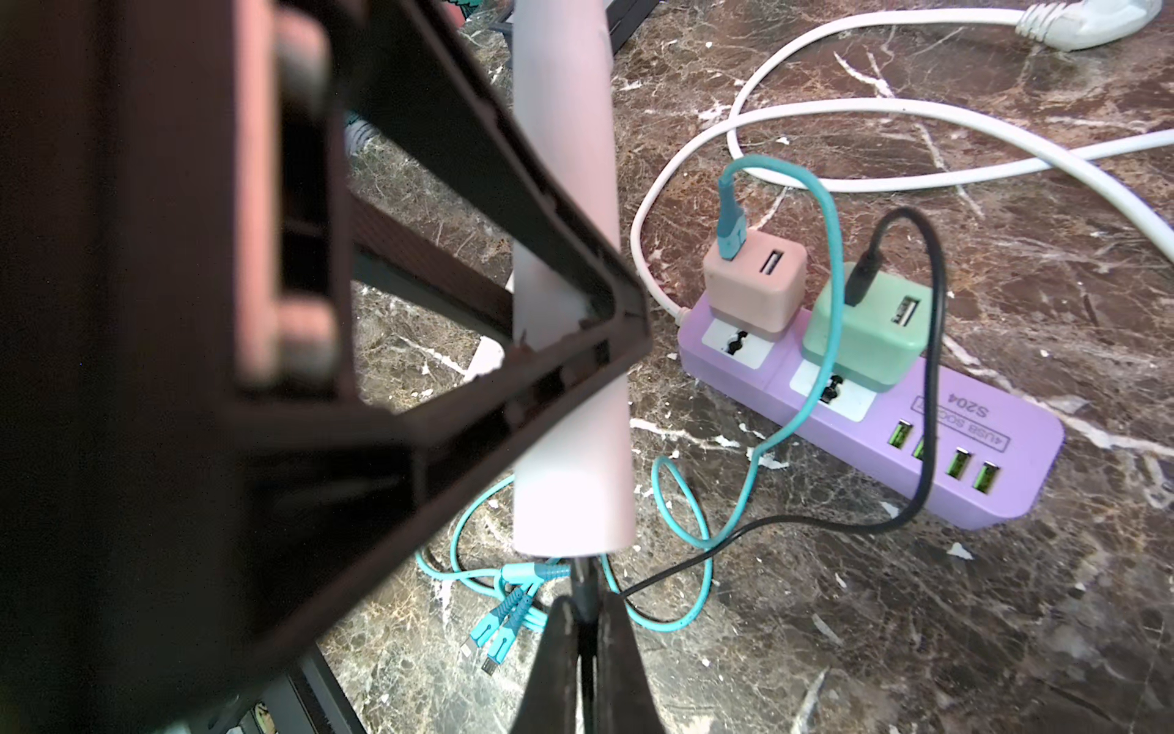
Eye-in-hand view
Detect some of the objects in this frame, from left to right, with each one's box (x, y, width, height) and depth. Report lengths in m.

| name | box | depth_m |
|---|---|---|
| purple power strip | [678, 295, 386, 235] | 0.167 |
| green USB charger | [802, 262, 130, 130] | 0.154 |

